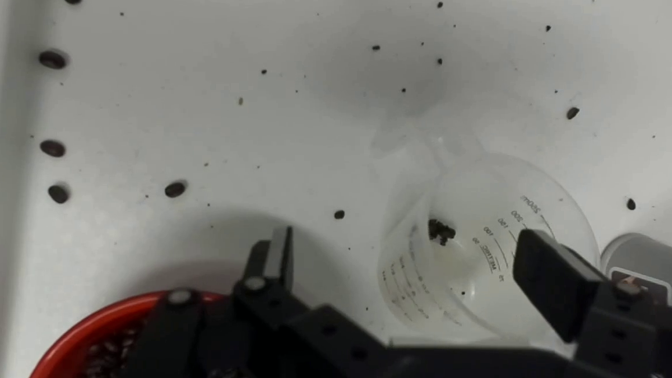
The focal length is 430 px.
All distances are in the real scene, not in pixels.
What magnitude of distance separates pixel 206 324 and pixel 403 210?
0.179 metres

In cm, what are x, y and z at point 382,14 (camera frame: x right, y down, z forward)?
(2.7, -10.2, 25.1)

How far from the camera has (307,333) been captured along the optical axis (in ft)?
0.297

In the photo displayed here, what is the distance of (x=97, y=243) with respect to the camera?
245 millimetres

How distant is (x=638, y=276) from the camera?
0.829ft

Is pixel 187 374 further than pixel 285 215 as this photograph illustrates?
No

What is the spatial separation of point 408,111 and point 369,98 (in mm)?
26

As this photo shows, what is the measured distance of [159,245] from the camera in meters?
0.250

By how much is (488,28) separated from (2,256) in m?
0.310

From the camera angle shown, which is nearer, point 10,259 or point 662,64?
point 10,259

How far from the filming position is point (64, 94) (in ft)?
0.761

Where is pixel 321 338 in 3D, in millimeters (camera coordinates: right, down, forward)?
(-3, 32, 90)

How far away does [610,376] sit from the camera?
0.082 metres

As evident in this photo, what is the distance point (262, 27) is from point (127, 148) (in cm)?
10.4

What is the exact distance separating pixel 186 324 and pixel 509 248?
8.72 inches

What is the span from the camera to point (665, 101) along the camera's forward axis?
284 mm

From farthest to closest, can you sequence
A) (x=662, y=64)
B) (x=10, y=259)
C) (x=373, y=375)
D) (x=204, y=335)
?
(x=662, y=64) > (x=10, y=259) > (x=204, y=335) > (x=373, y=375)

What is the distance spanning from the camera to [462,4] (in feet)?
0.845

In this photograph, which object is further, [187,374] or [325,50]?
[325,50]

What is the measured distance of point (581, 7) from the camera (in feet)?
0.880

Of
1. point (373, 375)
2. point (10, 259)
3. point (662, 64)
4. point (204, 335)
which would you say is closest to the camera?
point (373, 375)

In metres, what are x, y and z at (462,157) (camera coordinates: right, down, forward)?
(0.079, -0.020, 0.270)

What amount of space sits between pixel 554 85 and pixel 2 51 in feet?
1.012
